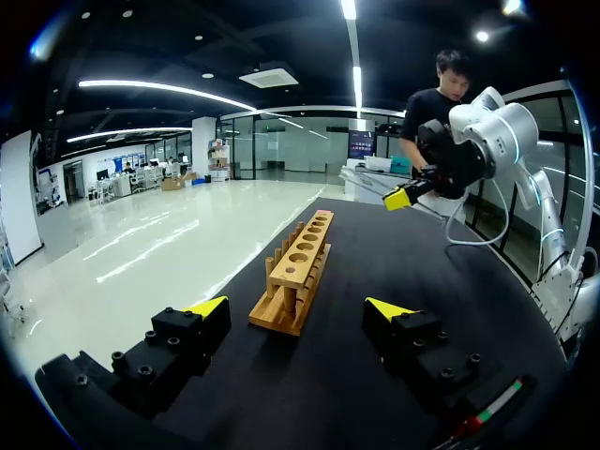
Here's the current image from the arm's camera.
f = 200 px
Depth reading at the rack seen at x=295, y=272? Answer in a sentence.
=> I'd say 0.7 feet.
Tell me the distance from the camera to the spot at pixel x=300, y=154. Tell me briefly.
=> Looks like 19.5 feet.
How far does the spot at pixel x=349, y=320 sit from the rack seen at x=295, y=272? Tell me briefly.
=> 0.4 feet
